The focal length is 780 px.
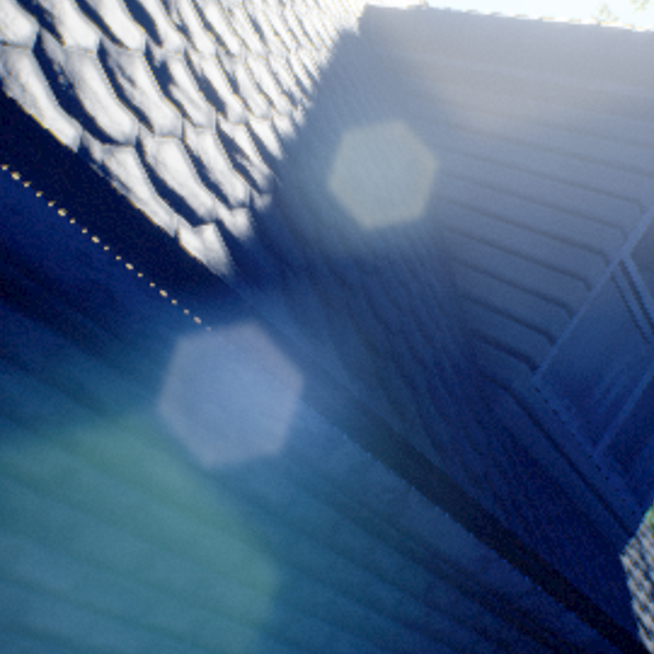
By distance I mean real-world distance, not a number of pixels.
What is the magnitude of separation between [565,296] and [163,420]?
2.15m

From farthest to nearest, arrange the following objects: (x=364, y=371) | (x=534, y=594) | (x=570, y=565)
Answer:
(x=570, y=565) → (x=534, y=594) → (x=364, y=371)

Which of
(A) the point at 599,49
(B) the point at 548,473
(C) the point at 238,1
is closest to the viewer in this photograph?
(C) the point at 238,1

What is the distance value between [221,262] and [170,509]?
33.4 inches

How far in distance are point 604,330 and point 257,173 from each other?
4.21 metres

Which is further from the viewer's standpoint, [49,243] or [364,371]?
[364,371]

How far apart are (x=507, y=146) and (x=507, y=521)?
7.05 feet

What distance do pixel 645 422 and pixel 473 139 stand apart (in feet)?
7.49

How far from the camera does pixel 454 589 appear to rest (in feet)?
11.2

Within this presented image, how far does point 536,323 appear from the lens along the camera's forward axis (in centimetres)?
358

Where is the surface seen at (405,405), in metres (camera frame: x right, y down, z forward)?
(0.25, 0.24, 2.48)

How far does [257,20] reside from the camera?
274cm

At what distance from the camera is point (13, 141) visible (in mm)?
1382

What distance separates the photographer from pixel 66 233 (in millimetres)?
1267

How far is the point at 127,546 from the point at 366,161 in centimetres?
189

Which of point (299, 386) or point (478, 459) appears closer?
point (299, 386)

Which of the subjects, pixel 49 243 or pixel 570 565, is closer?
pixel 49 243

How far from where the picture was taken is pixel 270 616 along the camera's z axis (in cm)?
270

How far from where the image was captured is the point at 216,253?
1.75 meters

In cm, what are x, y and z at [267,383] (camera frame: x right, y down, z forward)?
(-13, 11, 167)

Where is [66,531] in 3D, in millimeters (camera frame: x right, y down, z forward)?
(-676, 520, 2046)

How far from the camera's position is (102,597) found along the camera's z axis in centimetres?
221

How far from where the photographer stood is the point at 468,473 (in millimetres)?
2792
